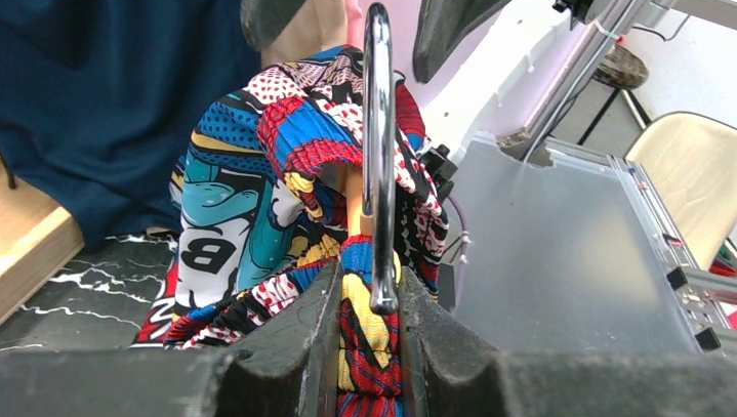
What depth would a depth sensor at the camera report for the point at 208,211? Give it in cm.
18.6
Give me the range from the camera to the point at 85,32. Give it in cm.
40.1
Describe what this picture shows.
A gripper's dark fingers are around a colorful patterned cloth beneath a shiny metal hook, with a dark blue cloth, a black marbled surface, a grey panel and a beige chair around them.
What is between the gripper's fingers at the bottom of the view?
Colorful patterned cloth
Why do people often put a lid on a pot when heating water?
A lid keeps the heat in, so the water boils sooner.
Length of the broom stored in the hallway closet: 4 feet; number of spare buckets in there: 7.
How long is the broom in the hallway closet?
4 feet
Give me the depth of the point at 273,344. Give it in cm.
7.9
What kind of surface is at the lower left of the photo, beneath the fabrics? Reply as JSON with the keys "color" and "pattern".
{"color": "black", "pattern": "white marble-like veins"}
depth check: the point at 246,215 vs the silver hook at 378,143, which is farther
point at 246,215
